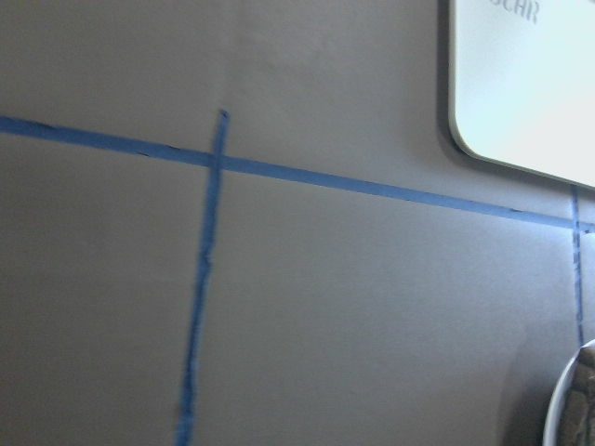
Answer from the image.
| the spot at column 469, row 286 z distance from camera | 38.2 centimeters |
| lens-to-spot at column 305, row 309 distance | 30.3 centimeters |
| point-to-point distance the spot at column 404, row 192–the spot at column 469, row 286 | 10.5 centimeters |
| the spot at column 404, row 192 z distance from camera | 35.8 centimeters |
| camera-to-spot at column 442, row 273 distance | 36.8 centimeters |
| depth at the spot at column 364, row 395 | 31.7 centimeters |
| direct distance the spot at column 94, row 324–the spot at column 442, row 273 | 26.9 centimeters |
